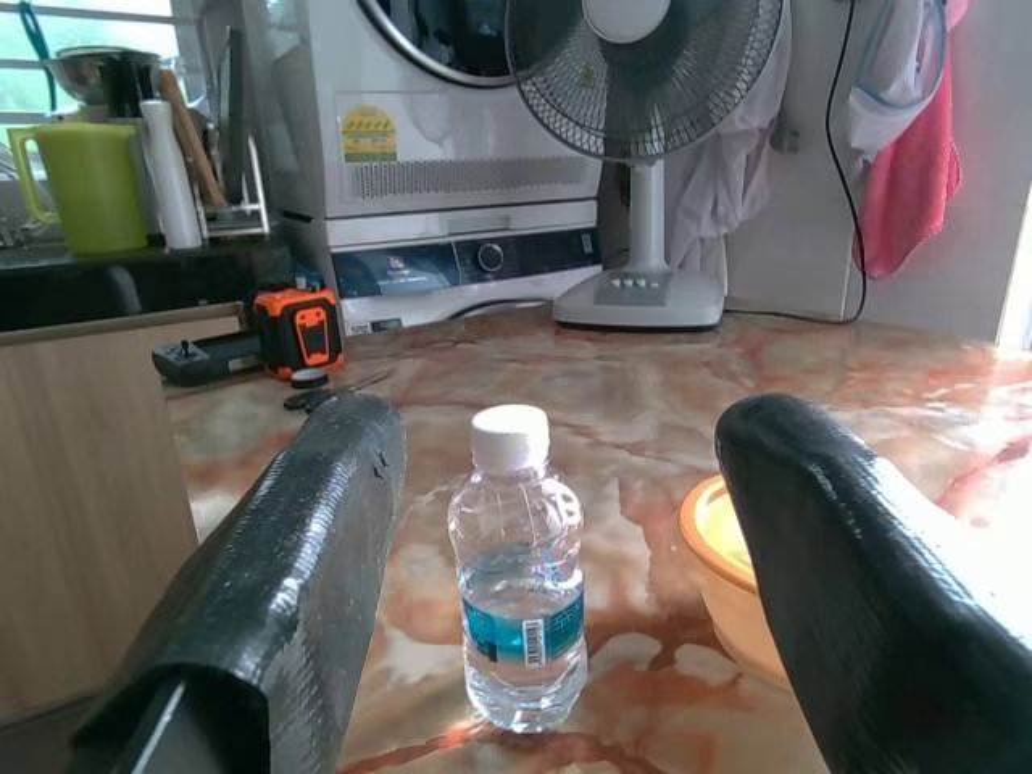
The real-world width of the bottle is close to 4.9 centimetres.
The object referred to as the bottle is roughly 13.4 centimetres long.
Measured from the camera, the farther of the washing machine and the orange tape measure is the washing machine.
